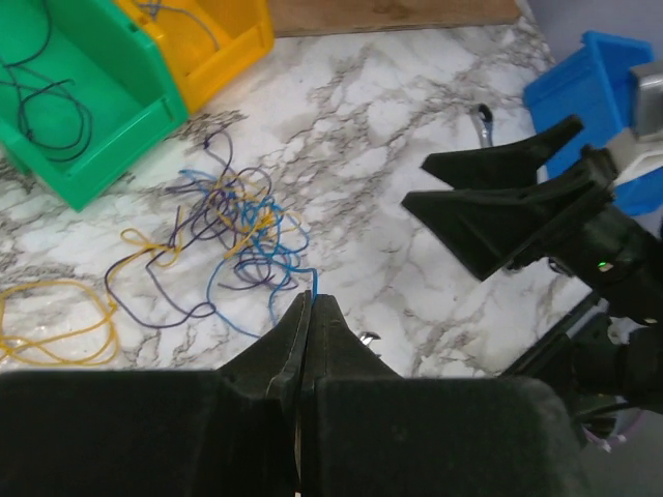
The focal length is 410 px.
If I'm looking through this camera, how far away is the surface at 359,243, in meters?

Looks like 0.43 meters.

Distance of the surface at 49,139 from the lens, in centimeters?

Estimated at 31 centimeters.

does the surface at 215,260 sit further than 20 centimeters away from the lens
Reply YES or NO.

YES.

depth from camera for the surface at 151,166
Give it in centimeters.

The surface at 151,166 sits about 35 centimeters away.

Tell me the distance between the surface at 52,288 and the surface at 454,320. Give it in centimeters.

39 centimeters

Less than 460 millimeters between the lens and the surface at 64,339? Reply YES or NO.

YES.

